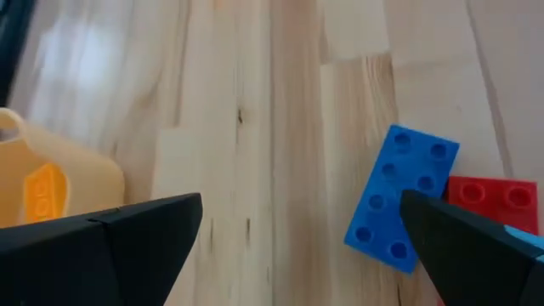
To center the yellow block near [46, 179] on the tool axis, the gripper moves 0.187 m left and 0.034 m down.
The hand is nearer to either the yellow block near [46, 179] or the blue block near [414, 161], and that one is the blue block.
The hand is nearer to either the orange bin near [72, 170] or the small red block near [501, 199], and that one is the small red block.
